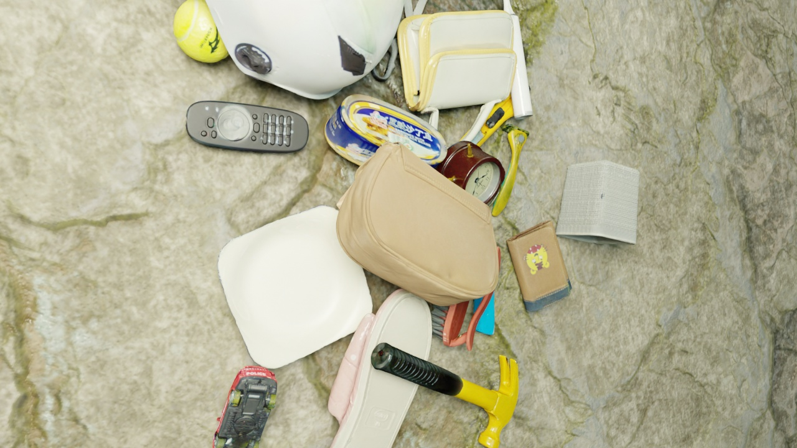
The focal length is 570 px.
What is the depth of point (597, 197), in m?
0.818
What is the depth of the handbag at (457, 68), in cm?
74.6
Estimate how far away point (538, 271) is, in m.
0.836
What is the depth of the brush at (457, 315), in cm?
75.9
